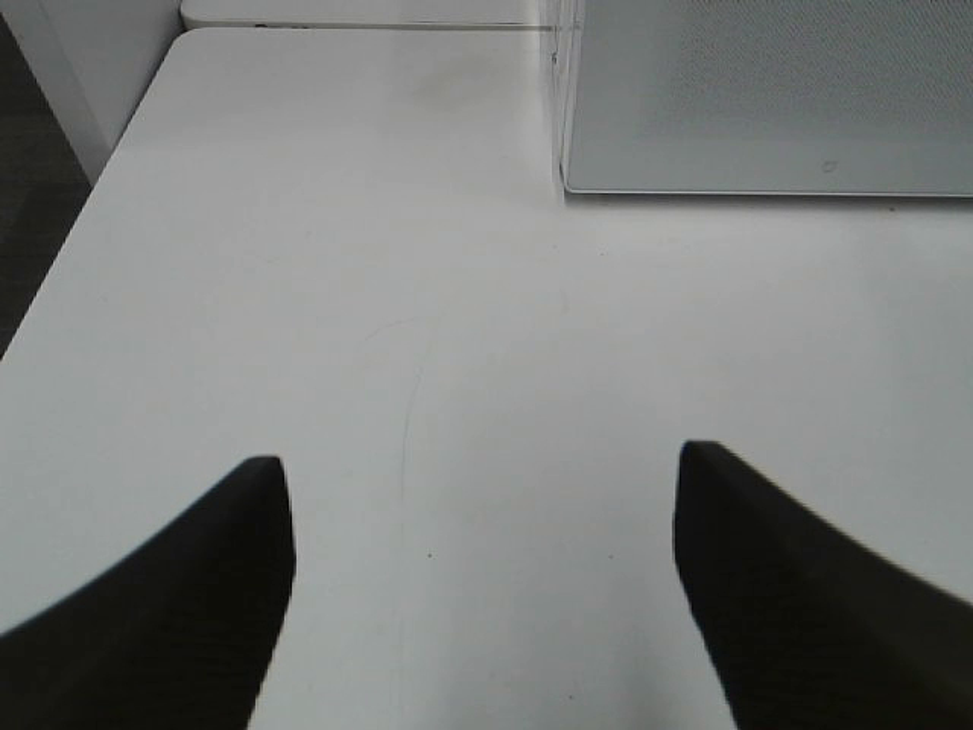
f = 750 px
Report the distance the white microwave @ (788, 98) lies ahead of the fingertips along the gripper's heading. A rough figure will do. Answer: ~37 centimetres.
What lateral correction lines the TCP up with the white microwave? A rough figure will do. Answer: Right 19 centimetres.
